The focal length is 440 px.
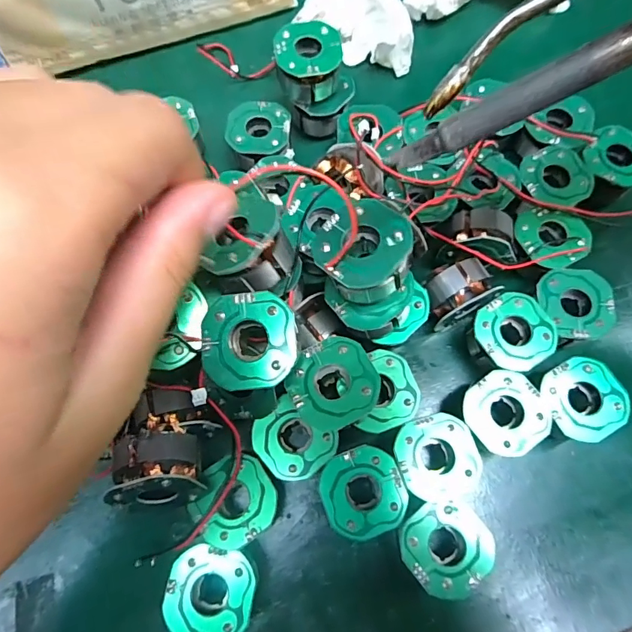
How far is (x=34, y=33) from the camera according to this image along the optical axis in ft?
0.74

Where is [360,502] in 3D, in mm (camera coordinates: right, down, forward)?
(17, 70, 162)

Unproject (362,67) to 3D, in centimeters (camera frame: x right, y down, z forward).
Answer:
(2.6, -13.8, 24.9)

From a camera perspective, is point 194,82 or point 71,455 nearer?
point 71,455

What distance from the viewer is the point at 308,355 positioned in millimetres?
155

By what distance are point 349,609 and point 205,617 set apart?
5.4 centimetres

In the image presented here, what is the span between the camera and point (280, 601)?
0.543 ft

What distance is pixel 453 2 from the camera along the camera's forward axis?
250mm

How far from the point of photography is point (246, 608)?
0.478 feet

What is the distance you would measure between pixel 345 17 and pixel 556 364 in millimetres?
205

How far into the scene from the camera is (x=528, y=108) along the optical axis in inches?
3.72

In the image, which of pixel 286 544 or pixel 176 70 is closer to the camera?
pixel 286 544

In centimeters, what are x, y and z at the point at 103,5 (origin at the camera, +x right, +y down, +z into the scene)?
(-10.4, -15.1, 21.9)

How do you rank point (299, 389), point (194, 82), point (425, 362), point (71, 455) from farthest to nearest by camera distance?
1. point (194, 82)
2. point (425, 362)
3. point (299, 389)
4. point (71, 455)

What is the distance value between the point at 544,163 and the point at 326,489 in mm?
172

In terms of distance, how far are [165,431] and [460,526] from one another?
4.29 inches

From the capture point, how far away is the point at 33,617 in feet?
0.54

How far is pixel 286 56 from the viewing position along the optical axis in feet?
0.64

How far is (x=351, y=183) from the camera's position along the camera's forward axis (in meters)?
0.19

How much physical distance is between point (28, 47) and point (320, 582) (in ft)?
0.96

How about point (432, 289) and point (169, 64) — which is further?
point (169, 64)

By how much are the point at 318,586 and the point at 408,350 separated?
0.10 m

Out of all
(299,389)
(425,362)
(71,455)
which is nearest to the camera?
(71,455)
